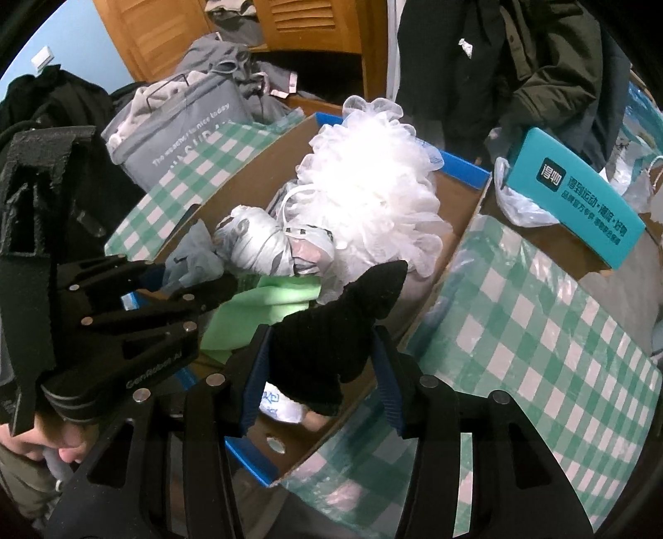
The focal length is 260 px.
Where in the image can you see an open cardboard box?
(439, 265)

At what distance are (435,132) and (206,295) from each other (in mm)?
770

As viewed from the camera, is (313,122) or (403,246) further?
(313,122)

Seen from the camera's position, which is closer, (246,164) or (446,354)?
(446,354)

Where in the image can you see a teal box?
(580, 195)

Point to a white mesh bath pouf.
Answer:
[369, 182]

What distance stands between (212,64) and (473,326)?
705 mm

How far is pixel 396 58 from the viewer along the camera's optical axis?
427mm

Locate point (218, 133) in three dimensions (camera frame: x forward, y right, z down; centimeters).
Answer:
(48.1, -22.7, -30.0)

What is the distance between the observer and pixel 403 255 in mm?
195

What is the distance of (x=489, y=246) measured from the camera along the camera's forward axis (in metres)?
0.26

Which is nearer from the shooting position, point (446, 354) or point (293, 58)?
point (446, 354)

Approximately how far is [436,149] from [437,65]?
0.35 meters

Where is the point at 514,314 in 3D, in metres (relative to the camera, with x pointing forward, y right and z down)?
(0.233, 0.226, 0.053)

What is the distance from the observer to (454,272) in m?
0.26

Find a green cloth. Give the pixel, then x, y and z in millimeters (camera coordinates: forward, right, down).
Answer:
[249,307], at (181, -53, 29)

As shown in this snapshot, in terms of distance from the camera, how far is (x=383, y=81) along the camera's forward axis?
57.7cm

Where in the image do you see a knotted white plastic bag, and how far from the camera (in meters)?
(257, 244), 0.149 meters

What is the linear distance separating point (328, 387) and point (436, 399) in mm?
57

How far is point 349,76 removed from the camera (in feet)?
2.29

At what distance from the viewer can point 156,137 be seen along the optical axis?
416 millimetres

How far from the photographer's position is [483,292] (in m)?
0.24
